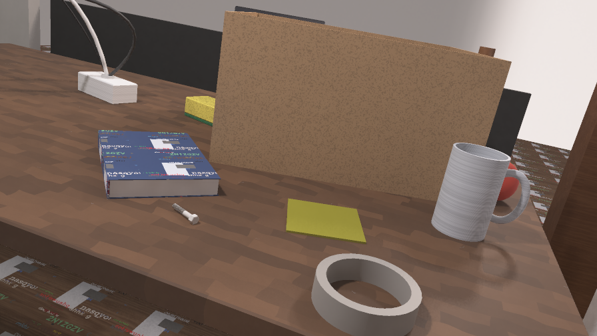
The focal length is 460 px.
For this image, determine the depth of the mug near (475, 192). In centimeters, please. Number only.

55.6

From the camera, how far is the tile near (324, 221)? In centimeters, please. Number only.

55.5

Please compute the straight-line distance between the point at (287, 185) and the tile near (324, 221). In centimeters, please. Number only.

12.0

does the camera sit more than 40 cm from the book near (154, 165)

yes

